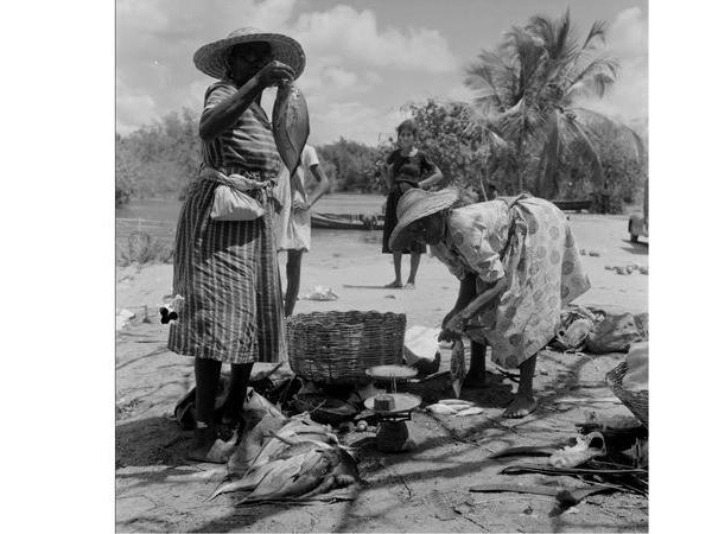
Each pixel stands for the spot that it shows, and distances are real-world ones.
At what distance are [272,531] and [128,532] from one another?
21.5 inches

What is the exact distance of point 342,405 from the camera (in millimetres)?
3524

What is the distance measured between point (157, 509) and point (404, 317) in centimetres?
182

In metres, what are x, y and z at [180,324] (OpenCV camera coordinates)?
(-0.74, 0.24, 2.98)

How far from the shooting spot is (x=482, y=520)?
2.46 metres

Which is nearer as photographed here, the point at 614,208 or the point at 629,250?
the point at 629,250

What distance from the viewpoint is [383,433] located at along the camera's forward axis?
3128 mm

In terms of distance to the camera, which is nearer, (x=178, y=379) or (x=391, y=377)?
(x=391, y=377)

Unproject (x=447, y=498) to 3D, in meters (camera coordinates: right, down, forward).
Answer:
(0.34, 0.87, 2.63)

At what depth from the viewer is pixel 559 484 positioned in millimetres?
2712

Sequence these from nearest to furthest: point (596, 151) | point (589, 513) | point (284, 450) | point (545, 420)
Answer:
point (589, 513)
point (284, 450)
point (545, 420)
point (596, 151)

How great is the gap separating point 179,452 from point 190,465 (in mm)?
187

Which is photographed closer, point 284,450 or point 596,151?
point 284,450

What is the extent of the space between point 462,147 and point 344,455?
521 inches

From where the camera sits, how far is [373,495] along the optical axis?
2693mm

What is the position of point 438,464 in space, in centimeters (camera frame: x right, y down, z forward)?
(35, 84, 299)

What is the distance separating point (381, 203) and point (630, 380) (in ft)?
45.4

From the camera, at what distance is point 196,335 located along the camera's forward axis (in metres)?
2.96

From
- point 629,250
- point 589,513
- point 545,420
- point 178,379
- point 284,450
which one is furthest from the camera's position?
point 629,250

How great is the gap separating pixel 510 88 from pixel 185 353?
59.5ft

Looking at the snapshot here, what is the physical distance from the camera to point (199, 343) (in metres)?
2.95

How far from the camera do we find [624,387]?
2882 mm

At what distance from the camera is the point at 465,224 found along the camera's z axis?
133 inches
